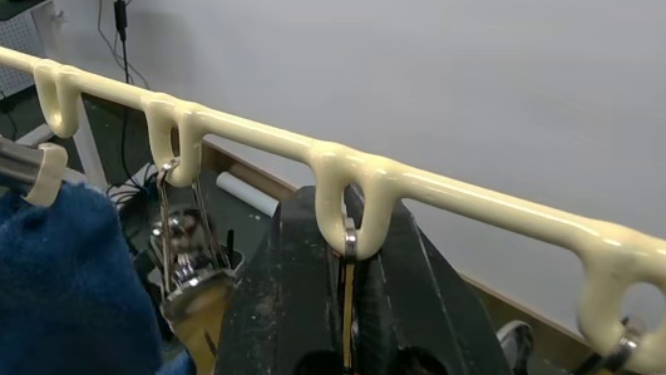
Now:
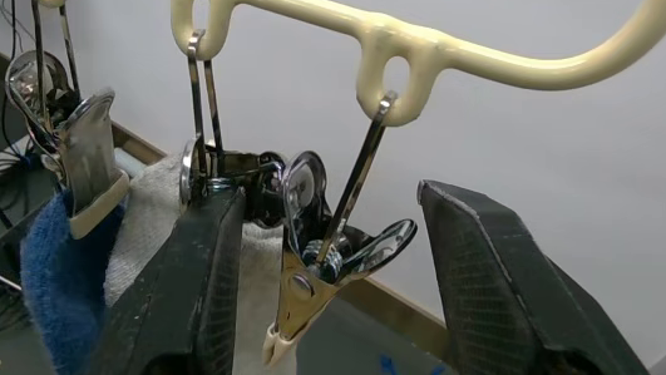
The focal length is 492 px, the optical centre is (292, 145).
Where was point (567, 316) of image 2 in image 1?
on the gripper
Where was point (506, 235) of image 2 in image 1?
on the gripper
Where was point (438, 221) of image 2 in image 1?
on the gripper
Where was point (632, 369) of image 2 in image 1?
on the gripper
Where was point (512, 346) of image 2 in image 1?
on the gripper
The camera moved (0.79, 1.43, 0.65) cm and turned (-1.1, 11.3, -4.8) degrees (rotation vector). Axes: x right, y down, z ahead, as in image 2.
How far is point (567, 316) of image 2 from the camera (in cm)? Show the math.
Same point in image 1: it moves with the camera, so can't triangulate
Estimated depth ≈ 6.3 cm
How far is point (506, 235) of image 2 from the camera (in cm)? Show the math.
Same point in image 1: it moves with the camera, so can't triangulate
Estimated depth ≈ 7.5 cm
